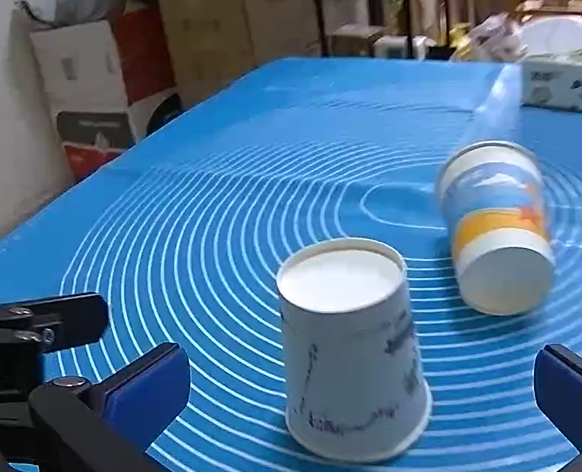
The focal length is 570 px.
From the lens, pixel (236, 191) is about 48.2 cm away.
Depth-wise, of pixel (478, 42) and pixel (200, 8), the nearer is pixel (200, 8).
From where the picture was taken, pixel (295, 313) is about 21.9 cm away.
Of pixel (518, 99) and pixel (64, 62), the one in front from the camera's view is pixel (518, 99).
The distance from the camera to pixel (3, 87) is 128.8 cm.
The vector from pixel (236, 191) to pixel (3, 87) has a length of 110.3 cm.
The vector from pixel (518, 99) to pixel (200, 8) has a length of 68.2 cm.
